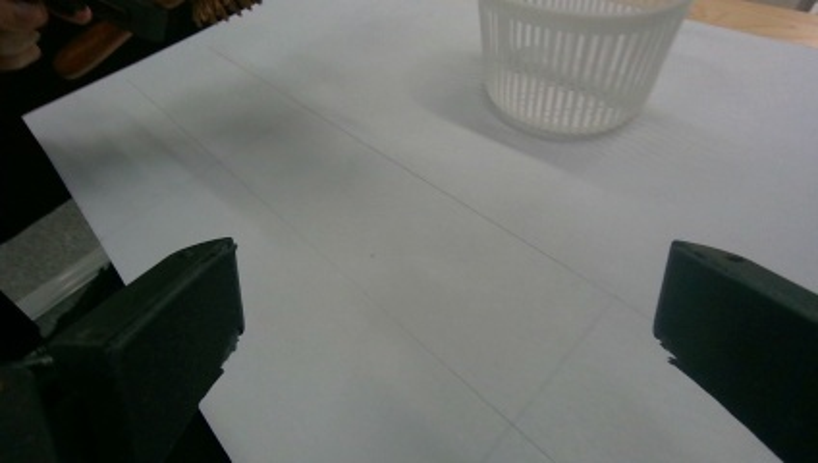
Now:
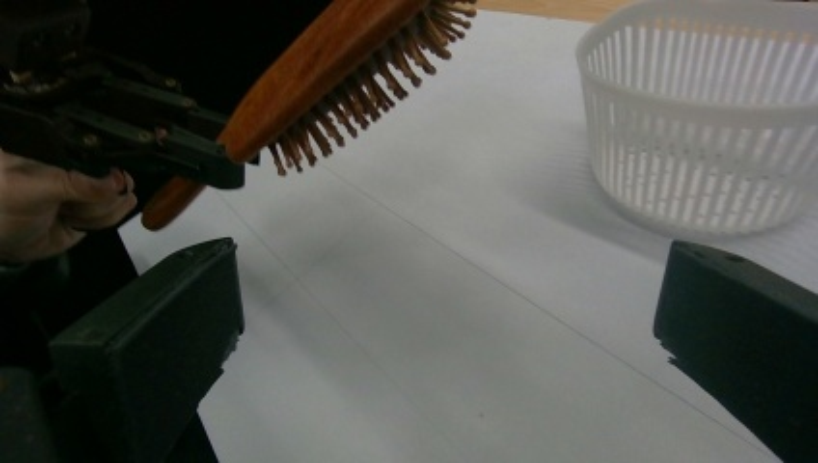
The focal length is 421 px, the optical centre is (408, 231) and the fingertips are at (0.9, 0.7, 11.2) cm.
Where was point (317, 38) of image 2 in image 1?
out of view
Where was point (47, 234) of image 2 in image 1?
out of view
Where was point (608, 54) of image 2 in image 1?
out of view
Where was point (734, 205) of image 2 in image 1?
[587, 107]
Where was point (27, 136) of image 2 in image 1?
out of view
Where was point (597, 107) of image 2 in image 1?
[491, 21]
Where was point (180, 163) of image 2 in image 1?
[107, 4]
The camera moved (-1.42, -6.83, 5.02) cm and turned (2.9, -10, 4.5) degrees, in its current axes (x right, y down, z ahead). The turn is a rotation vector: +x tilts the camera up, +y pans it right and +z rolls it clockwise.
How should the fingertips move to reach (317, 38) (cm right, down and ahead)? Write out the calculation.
Match in image 1: out of view, so can't triangulate
Estimated depth ≈ 17.2 cm
Right of the camera = (x - centre x) * depth / focal length = (317 - 408) * 17.2 / 421 = -3.7 cm
Down from the camera = (y - centre y) * depth / focal length = (38 - 231) * 17.2 / 421 = -7.9 cm
From the fingertips = (right, down, depth) - fingertips = (-3.7, -7.9, 17.2) - (0.9, 0.7, 11.2) = (-4.6, -8.6, 6.0) cm
Between the fingers? no
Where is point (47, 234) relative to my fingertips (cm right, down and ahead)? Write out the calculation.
Match in image 1: out of view, so can't triangulate
Estimated depth ≈ 25.0 cm
Right of the camera ≈ -21.7 cm
Down from the camera ≈ 0.2 cm
From the fingertips = (right, down, depth) - fingertips = (-21.7, 0.2, 25.0) - (0.9, 0.7, 11.2) = (-22.6, -0.5, 13.8) cm
Between the fingers? no
